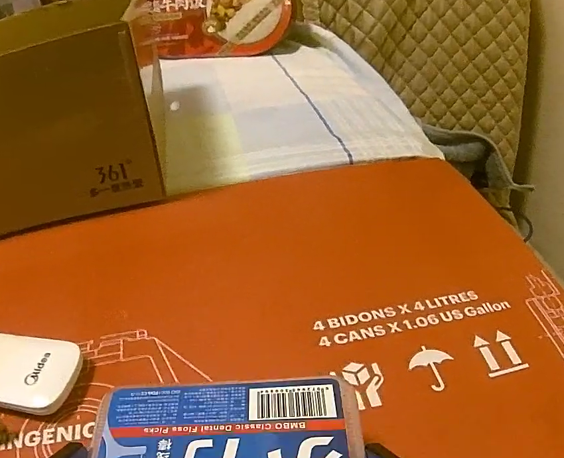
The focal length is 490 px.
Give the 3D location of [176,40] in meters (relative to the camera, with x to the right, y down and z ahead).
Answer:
(-0.128, -0.251, 0.606)

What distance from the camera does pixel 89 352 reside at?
0.746 feet

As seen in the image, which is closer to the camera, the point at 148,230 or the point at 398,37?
the point at 148,230

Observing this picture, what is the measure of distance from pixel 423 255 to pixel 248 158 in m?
0.161

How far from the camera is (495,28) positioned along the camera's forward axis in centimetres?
71.7

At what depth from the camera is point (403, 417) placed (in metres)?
0.191

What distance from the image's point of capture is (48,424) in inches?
7.54

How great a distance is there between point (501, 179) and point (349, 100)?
0.453 meters

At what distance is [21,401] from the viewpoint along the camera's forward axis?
18.6 centimetres

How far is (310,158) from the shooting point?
14.65 inches

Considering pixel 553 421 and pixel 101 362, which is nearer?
pixel 553 421

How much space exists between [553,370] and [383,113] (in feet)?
0.960

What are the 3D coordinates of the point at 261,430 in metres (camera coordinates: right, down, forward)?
(-0.005, 0.052, 0.120)

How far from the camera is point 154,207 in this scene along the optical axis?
1.090 feet

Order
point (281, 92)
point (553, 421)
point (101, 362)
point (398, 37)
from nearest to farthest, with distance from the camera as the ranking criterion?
point (553, 421), point (101, 362), point (281, 92), point (398, 37)

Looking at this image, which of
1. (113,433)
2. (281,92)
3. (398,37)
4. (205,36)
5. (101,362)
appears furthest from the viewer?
(398,37)

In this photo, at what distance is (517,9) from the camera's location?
0.706 m

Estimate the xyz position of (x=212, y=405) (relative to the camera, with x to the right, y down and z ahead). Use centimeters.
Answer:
(-1.9, 4.8, 12.8)

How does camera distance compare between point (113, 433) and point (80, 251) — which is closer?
point (113, 433)

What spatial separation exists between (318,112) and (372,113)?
0.161 feet

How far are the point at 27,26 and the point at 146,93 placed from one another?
231 millimetres

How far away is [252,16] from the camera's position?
1.886ft

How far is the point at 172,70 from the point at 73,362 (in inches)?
17.91
